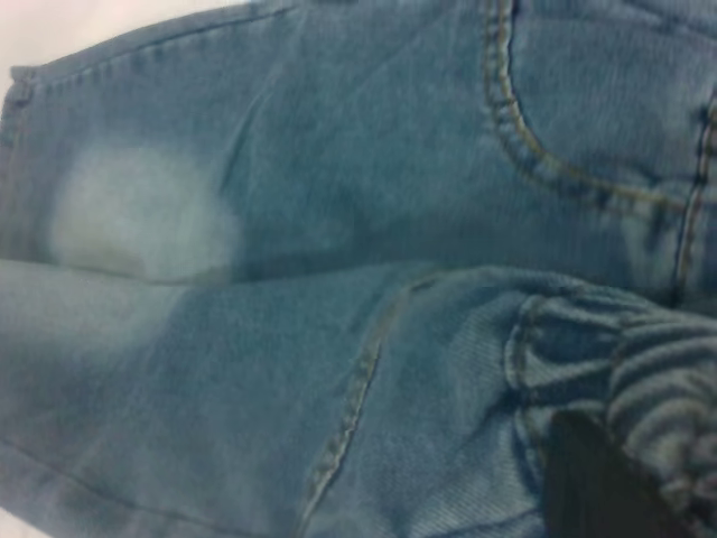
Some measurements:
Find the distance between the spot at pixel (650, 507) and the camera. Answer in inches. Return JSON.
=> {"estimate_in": 4.6}
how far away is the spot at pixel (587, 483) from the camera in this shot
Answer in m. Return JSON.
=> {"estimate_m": 0.095}
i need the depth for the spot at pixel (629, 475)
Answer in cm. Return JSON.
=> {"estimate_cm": 12.4}
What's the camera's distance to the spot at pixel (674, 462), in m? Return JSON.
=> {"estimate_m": 0.107}
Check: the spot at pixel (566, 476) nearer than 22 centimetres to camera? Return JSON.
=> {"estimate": true}
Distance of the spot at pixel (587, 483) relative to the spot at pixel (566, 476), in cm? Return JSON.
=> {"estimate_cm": 0.3}
